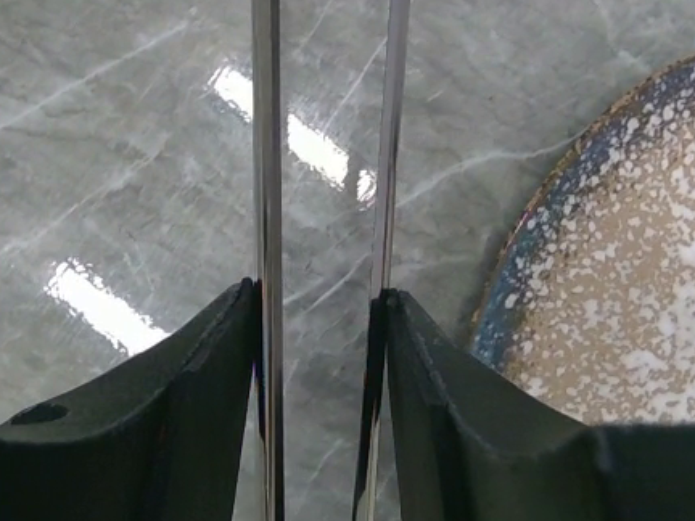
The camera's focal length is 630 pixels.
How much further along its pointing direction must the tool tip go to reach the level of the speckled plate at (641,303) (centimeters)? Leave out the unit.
3.7
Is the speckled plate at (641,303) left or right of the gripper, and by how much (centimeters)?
10.7 to the right
